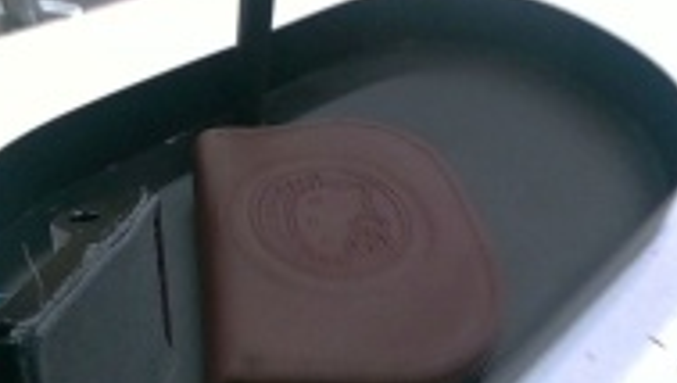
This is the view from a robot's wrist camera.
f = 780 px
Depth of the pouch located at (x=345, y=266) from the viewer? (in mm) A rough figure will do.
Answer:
Around 217 mm.
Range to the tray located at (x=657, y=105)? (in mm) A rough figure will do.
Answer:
Somewhere near 322 mm.
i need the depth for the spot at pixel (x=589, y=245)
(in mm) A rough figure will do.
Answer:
It's about 281 mm away.
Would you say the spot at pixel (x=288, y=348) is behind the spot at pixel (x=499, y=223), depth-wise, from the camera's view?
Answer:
No
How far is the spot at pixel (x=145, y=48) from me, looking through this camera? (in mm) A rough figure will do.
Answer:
About 370 mm.
